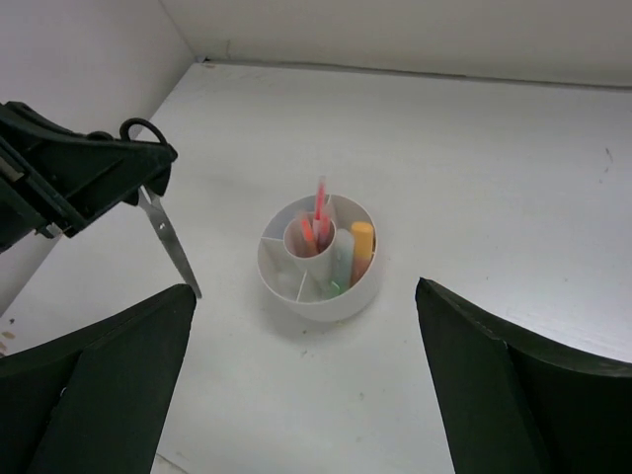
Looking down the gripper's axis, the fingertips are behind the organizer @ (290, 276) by 9 in.
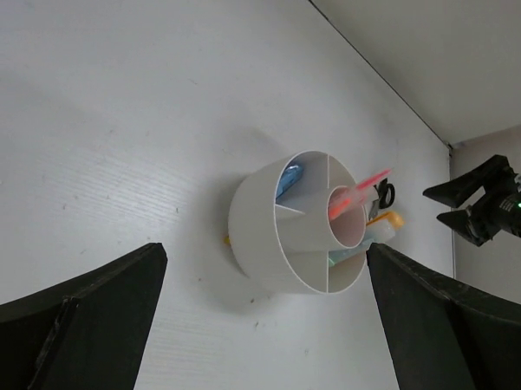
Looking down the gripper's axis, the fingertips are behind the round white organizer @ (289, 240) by 4 in.
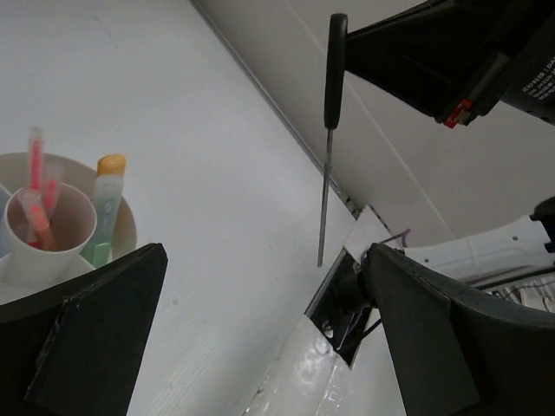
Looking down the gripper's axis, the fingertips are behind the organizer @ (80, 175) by 6 in.
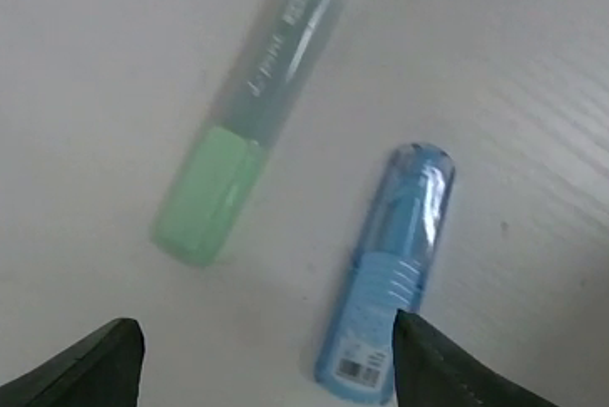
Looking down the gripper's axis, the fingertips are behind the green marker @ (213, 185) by 3 in.
